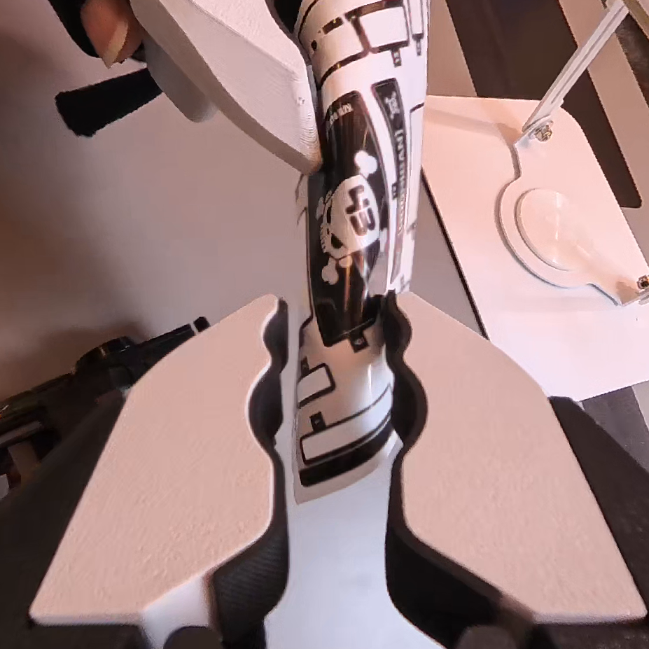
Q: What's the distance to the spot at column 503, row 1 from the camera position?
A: 48.2 centimetres
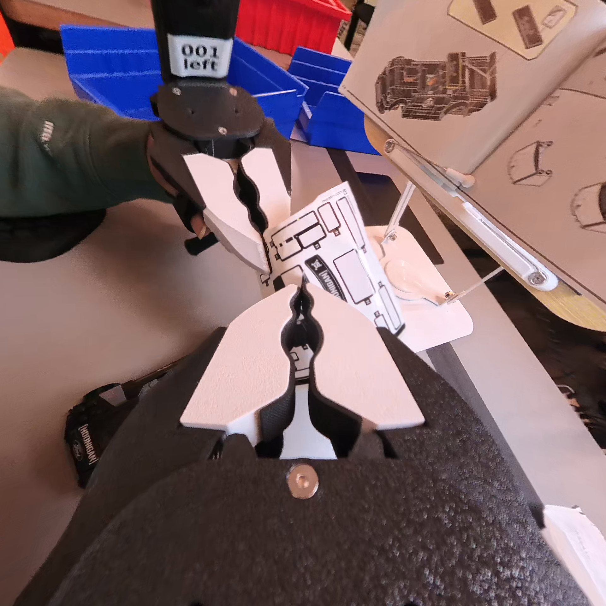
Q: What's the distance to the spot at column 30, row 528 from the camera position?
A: 17.3 centimetres
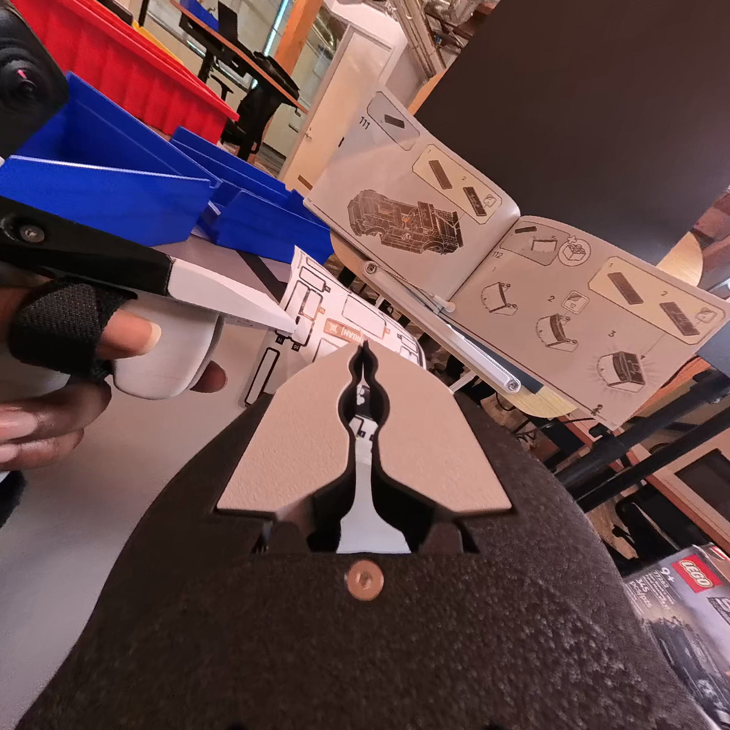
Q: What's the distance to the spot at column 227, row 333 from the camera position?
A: 36.1 centimetres
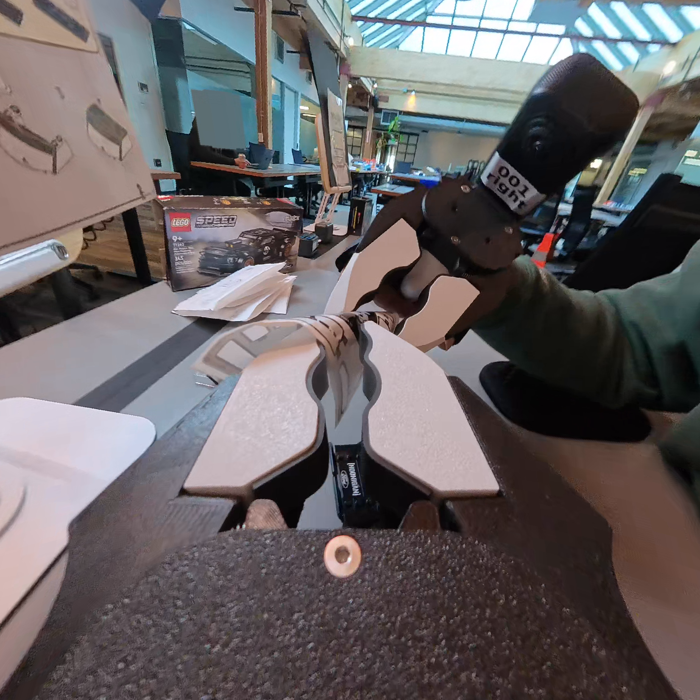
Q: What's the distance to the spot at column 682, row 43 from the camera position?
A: 441.1 centimetres
